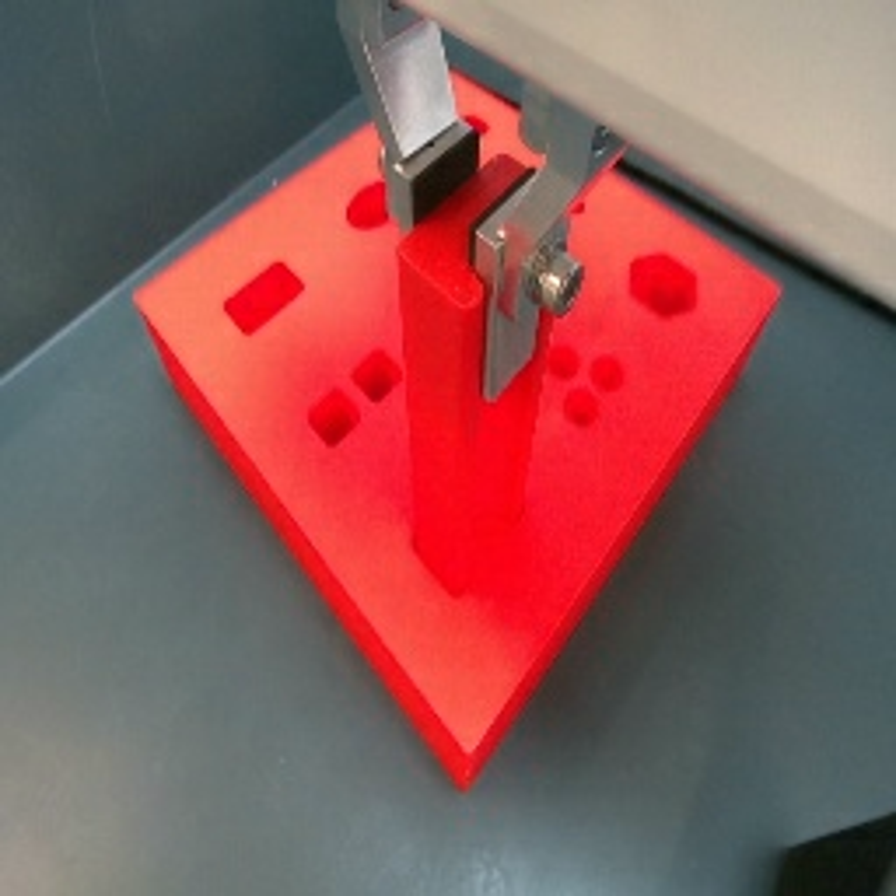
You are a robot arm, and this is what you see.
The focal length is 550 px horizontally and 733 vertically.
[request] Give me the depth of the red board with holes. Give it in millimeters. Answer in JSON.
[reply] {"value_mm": 253}
